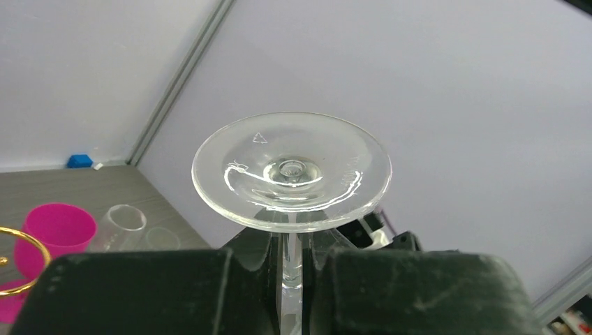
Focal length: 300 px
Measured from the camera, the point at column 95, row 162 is 82.4 centimeters away.
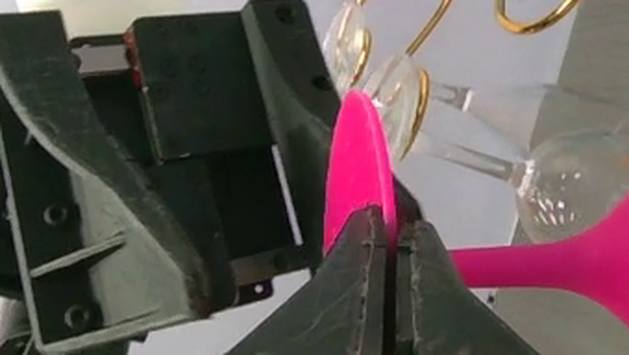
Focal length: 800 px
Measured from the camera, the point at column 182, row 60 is 27.2 centimeters away.
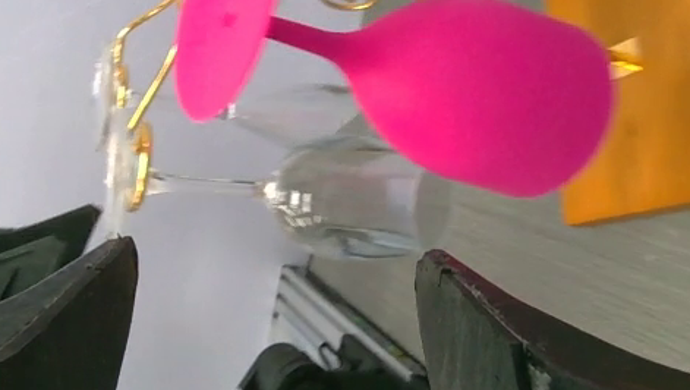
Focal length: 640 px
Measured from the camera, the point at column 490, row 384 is 9.7 centimeters away.
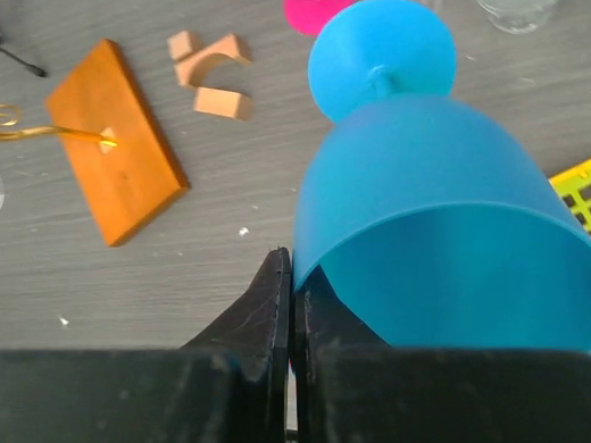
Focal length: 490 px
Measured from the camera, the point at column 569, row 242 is 12.9 centimeters away.
